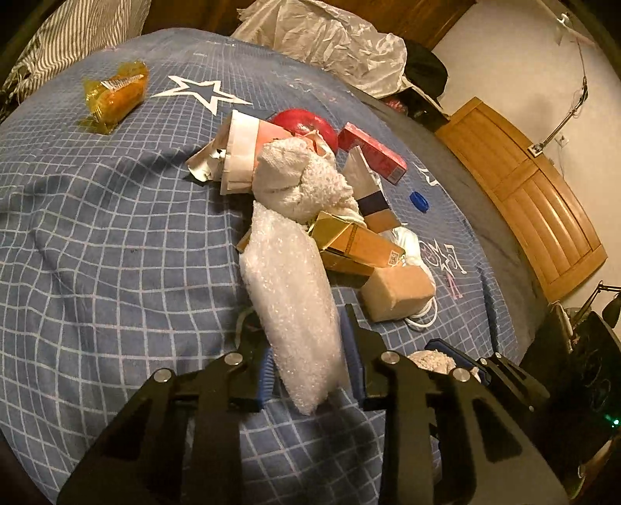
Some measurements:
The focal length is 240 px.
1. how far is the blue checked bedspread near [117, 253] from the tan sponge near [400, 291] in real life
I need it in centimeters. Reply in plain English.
Straight-line distance, the tan sponge near [400, 291] to the blue checked bedspread near [117, 253]: 16.5 centimeters.
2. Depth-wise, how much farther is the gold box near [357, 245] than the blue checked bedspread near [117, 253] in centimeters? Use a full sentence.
From the viewpoint, the gold box near [357, 245] is farther than the blue checked bedspread near [117, 253] by approximately 5.4 centimeters.
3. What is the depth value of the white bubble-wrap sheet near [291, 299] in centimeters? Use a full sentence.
Measured from the camera, the white bubble-wrap sheet near [291, 299] is 9.3 centimeters away.
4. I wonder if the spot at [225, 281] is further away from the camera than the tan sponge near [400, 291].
no
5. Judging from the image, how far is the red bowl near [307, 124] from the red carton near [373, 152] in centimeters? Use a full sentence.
The actual distance between the red bowl near [307, 124] and the red carton near [373, 152] is close to 18.6 centimeters.
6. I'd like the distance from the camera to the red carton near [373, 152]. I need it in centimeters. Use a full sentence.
The distance between the lens and the red carton near [373, 152] is 34.5 centimeters.
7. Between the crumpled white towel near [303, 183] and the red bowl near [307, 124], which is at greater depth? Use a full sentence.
Of the pair the crumpled white towel near [303, 183] and the red bowl near [307, 124], the one farther out is the red bowl.
